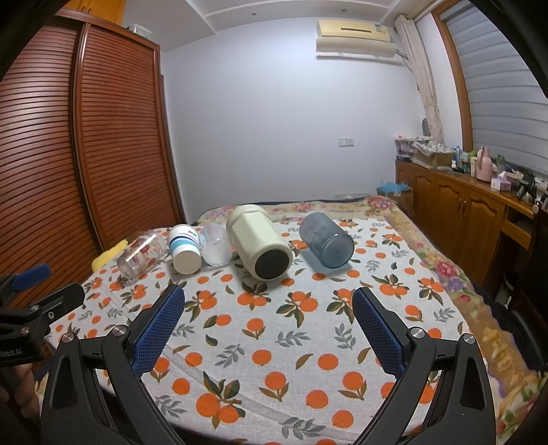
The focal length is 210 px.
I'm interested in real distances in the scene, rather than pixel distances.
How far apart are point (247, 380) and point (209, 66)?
2.62m

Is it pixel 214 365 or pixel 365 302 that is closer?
pixel 365 302

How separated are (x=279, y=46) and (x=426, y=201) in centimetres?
212.6

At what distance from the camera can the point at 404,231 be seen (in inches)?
35.84

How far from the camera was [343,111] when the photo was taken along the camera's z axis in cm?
186.5

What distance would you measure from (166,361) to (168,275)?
0.20 meters

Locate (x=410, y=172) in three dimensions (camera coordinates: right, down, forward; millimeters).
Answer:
(1388, -537, 1677)

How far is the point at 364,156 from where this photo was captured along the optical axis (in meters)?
2.02

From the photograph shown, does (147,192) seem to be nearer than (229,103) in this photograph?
Yes

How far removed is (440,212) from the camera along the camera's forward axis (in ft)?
4.07

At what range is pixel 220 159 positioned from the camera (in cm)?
222.1

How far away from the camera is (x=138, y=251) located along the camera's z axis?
34.5 cm

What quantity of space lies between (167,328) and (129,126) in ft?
4.05

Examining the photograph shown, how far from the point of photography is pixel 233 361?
0.19 m

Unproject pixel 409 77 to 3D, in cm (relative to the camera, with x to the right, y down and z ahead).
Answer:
(162.1, -171.3, 154.7)

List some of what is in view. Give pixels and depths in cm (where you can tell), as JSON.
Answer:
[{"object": "flowered clear glass", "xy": [140, 255]}, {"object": "clear plastic cup", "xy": [216, 248]}, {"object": "wooden sideboard", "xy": [462, 205]}, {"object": "big cream mug", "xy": [259, 241], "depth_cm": 29.8}, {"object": "blue-grey tumbler", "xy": [325, 240], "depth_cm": 31.5}, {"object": "table", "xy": [422, 296], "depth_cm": 22.4}]

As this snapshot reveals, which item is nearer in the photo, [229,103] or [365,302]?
[365,302]

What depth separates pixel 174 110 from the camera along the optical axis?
6.637ft
